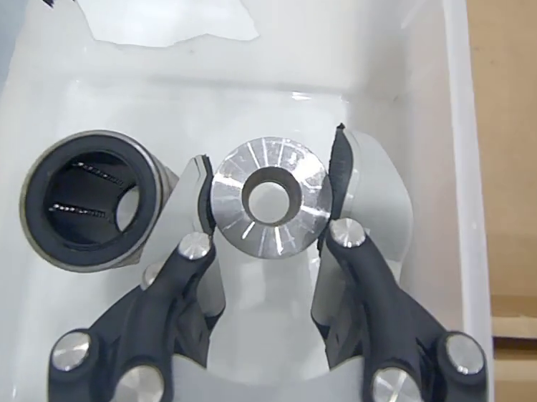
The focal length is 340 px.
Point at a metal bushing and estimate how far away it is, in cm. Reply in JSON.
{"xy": [96, 194], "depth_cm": 16.0}
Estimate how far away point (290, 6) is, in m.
0.14
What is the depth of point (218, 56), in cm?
18.2
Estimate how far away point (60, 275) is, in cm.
17.8
